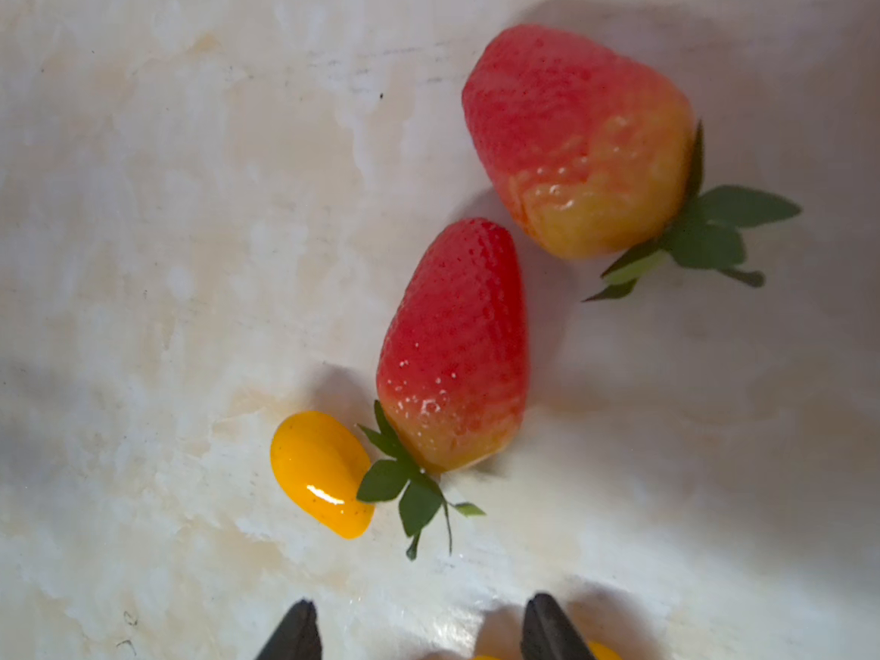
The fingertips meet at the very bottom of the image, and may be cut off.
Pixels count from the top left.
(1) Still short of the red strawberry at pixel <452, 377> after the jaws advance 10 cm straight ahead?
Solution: No
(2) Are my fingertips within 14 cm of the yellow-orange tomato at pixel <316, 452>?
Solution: Yes
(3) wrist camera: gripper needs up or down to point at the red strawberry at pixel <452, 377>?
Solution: Up
